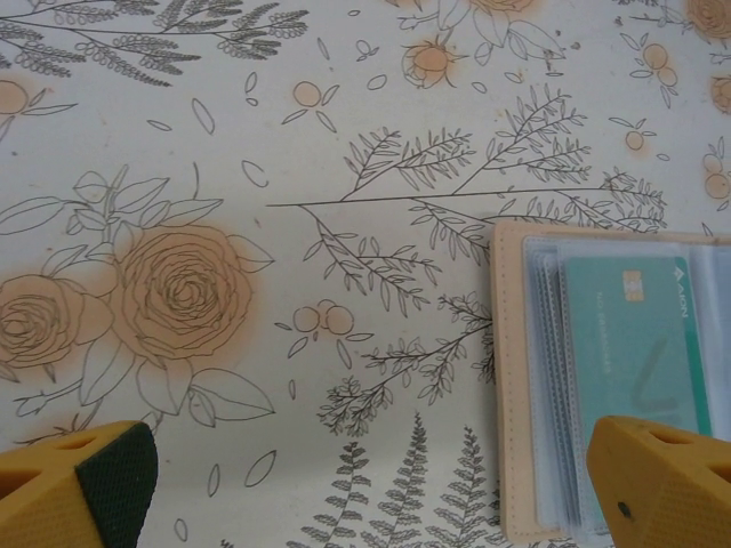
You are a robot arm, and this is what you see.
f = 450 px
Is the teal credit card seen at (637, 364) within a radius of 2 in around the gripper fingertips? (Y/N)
N
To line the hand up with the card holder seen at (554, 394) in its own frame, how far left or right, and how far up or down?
Right: 0.062 m, down: 0.029 m
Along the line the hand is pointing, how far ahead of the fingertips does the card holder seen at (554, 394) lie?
0.049 m
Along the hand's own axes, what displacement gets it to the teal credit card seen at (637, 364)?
Right: 0.093 m, down: 0.022 m, forward: 0.057 m
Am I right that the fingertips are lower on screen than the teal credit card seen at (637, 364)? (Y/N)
Y
